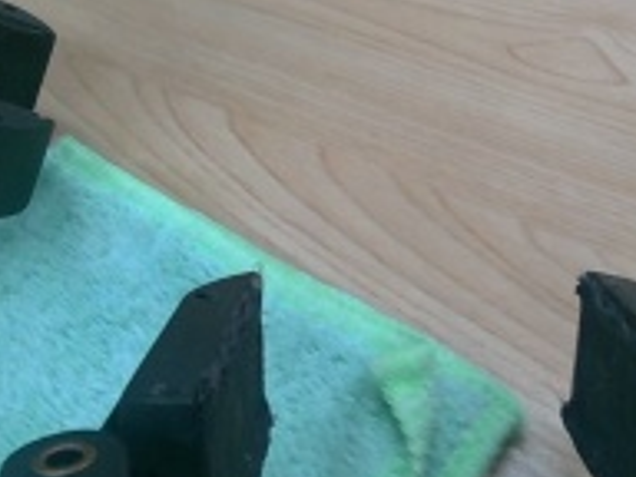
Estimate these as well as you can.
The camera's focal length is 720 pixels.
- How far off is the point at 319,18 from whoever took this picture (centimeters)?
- about 20.9 centimeters
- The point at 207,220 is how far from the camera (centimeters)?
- about 16.5 centimeters
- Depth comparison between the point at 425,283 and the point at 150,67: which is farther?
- the point at 150,67
